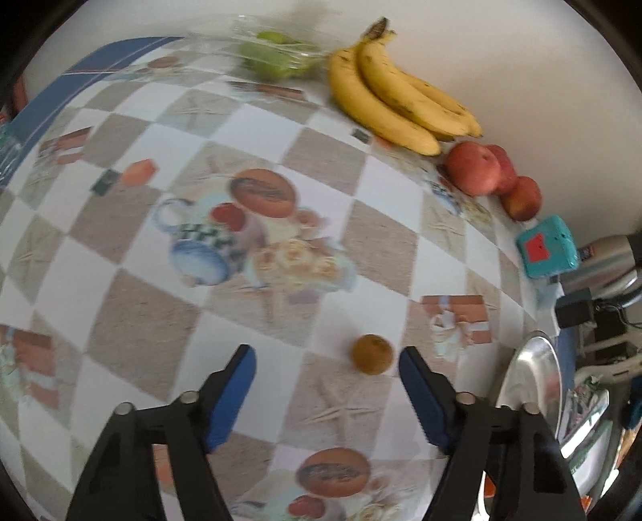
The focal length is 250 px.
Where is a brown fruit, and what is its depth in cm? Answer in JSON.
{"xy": [372, 354], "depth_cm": 13.7}
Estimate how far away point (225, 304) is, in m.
0.137
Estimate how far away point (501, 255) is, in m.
0.259
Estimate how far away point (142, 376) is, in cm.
10.5
